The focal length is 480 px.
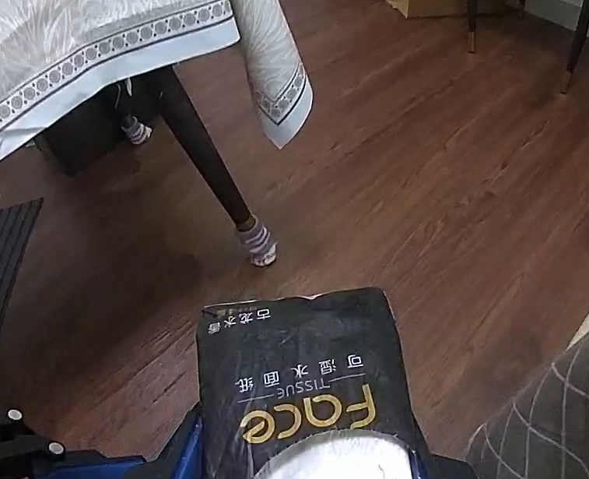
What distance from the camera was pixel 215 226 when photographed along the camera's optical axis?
90.1cm

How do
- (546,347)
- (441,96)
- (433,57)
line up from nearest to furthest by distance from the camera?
(546,347)
(441,96)
(433,57)

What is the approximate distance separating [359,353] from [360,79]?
117.9 cm

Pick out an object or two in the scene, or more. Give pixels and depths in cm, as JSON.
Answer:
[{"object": "squishy tissue pack", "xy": [299, 394], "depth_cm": 10.0}]

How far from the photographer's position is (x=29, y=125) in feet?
1.240

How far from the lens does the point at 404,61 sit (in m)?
1.232

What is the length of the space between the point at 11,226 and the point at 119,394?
594 mm

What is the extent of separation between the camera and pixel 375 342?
108 mm

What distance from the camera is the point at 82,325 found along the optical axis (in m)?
0.790

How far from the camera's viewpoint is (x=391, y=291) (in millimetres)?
752

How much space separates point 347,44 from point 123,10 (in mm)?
1068

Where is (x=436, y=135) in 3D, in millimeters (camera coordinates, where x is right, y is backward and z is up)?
(307, -998, 231)

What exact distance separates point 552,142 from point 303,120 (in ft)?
2.331

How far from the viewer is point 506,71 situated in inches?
45.78

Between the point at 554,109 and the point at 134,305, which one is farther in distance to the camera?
the point at 554,109

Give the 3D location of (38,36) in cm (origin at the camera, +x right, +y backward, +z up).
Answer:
(-22.1, -34.8, 18.3)

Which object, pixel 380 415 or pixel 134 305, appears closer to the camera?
pixel 380 415

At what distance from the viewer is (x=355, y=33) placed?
138.2 centimetres
